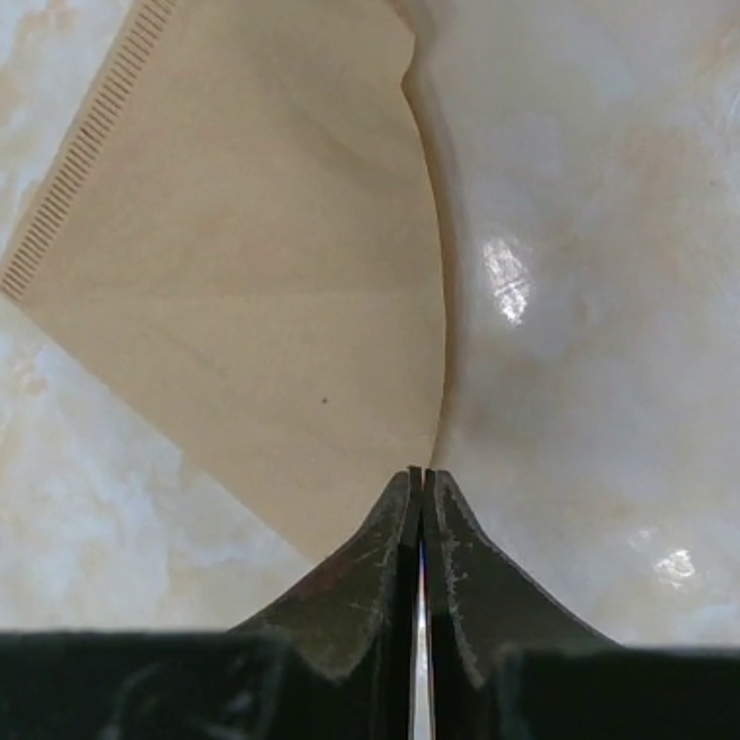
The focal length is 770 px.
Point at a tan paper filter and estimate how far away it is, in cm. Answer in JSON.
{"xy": [223, 246], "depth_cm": 16.5}
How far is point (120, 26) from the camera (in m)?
0.16
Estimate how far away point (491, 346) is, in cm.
15.5
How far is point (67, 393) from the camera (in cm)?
18.9
